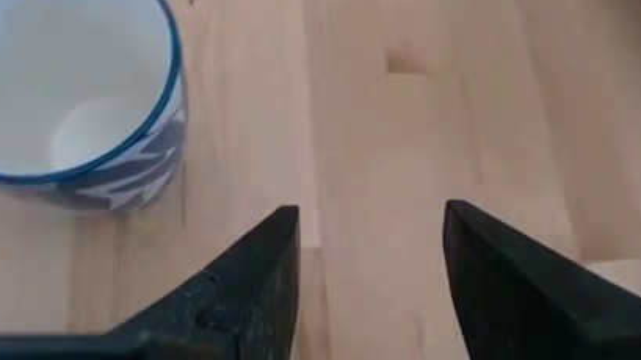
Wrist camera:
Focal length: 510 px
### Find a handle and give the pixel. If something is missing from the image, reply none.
none

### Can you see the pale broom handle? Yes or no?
No

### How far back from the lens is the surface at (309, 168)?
10.7 inches

